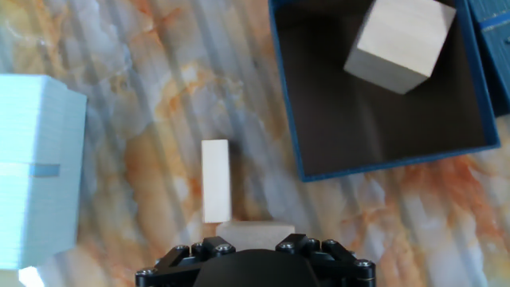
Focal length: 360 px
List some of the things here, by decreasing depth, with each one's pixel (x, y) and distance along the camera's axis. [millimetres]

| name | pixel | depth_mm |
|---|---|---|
| dark blue open box | [341, 123] | 336 |
| white wooden cube | [42, 120] | 281 |
| white wooden cube | [398, 46] | 279 |

